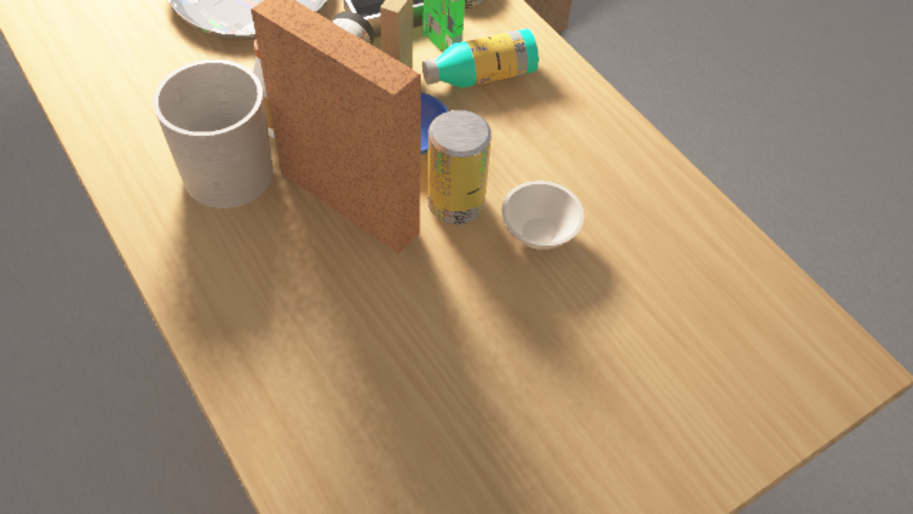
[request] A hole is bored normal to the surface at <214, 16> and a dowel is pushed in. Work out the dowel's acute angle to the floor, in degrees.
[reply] 90 degrees.
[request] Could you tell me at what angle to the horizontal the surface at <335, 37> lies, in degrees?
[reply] 0 degrees.
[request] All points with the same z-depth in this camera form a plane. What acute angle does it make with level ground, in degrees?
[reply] 35 degrees.
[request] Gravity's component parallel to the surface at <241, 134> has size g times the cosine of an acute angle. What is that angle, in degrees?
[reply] 1 degree.
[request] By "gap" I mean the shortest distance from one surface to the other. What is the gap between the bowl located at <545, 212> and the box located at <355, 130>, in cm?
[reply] 8.8cm.
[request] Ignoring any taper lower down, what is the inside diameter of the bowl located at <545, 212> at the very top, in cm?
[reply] 8.1cm.
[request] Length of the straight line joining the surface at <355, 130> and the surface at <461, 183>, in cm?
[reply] 13.7cm.
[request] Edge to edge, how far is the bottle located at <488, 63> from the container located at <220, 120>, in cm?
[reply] 21.4cm.
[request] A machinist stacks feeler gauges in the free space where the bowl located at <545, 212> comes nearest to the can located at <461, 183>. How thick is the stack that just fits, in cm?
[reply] 2.4cm.
